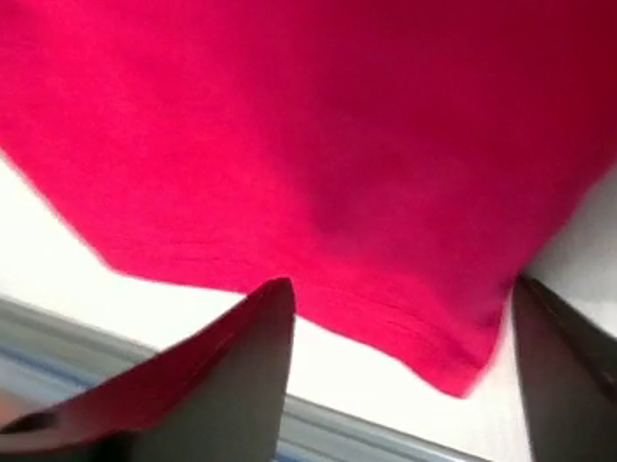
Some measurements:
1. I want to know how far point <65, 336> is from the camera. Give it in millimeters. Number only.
333
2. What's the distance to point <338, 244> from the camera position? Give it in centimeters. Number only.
16.4
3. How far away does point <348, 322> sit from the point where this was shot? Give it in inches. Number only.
7.4
